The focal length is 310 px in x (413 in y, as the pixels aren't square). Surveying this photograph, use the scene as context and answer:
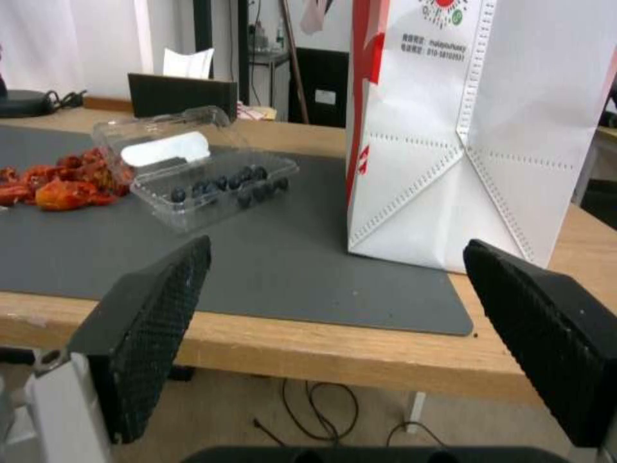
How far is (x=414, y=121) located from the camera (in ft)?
0.914

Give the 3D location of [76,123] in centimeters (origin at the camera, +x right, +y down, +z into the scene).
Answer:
(-49.4, -17.7, 66.6)

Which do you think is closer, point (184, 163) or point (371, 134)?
point (371, 134)

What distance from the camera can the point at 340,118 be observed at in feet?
8.672

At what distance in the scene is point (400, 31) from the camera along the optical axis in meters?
0.258

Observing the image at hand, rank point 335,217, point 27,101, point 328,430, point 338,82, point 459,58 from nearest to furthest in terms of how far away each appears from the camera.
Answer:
point 459,58 < point 335,217 < point 27,101 < point 328,430 < point 338,82

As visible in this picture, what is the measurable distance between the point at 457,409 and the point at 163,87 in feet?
3.990

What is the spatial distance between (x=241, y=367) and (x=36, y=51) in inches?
38.06

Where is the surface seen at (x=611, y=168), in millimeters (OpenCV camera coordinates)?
(1097, -176, 1112)

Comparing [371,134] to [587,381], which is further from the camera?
[371,134]

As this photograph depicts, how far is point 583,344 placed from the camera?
71 millimetres

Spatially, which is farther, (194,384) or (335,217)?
(194,384)

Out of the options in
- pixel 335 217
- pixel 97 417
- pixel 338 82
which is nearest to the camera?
pixel 97 417

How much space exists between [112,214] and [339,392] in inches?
39.04

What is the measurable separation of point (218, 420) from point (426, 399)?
2.453 ft

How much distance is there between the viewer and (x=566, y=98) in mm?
253

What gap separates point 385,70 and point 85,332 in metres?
0.258

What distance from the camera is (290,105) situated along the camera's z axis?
275.7 cm

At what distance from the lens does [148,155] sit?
42.8 cm

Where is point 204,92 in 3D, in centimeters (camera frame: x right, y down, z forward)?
(-23.7, -24.3, 71.9)

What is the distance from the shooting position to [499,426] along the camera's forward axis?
3.604ft

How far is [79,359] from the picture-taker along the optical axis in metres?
0.068

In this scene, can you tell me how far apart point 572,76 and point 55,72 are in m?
1.069
